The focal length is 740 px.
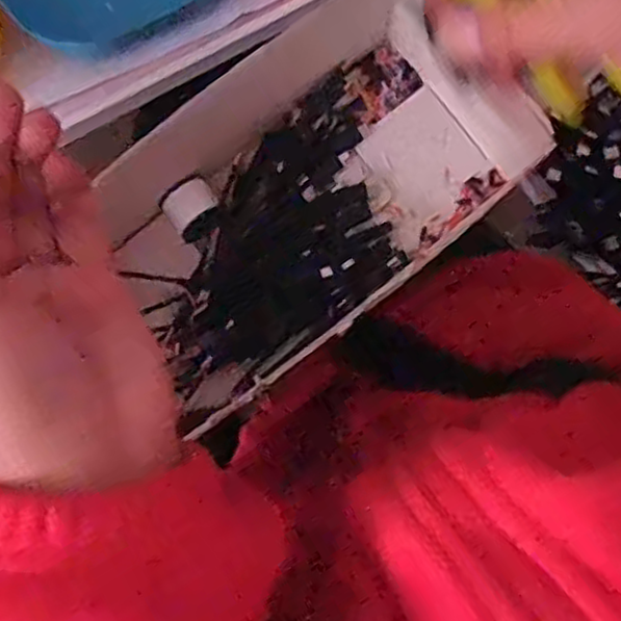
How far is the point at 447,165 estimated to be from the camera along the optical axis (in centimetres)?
44.8

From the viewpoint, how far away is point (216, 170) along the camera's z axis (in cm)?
44.5

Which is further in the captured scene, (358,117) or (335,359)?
(358,117)

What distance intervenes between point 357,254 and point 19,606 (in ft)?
0.907

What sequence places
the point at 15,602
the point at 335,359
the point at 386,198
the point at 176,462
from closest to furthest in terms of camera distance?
the point at 15,602 < the point at 176,462 < the point at 335,359 < the point at 386,198

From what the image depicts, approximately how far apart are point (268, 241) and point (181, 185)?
0.203 feet

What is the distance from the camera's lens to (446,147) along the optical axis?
0.448 meters

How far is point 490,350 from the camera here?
1.286 feet

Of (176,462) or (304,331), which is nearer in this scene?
(176,462)

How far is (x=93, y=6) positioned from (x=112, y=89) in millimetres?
50

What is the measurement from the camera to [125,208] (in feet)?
1.414

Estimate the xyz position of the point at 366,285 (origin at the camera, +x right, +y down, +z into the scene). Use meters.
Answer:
(0.033, -0.015, 0.436)

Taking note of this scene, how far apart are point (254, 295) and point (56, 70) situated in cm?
16.9

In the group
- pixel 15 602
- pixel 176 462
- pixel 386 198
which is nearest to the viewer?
pixel 15 602

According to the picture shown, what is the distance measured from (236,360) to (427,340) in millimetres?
107

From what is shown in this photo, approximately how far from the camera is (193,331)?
420 mm

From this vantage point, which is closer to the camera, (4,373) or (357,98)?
(4,373)

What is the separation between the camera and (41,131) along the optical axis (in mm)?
254

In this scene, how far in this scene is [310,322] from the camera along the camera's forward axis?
0.432 m

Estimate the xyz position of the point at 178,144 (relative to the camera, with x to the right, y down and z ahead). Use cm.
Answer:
(-7.8, -9.9, 44.2)

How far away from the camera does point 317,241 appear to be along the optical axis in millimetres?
441

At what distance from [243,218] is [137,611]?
0.262 meters

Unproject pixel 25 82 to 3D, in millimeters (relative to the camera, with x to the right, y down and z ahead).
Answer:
(-158, -127, 415)
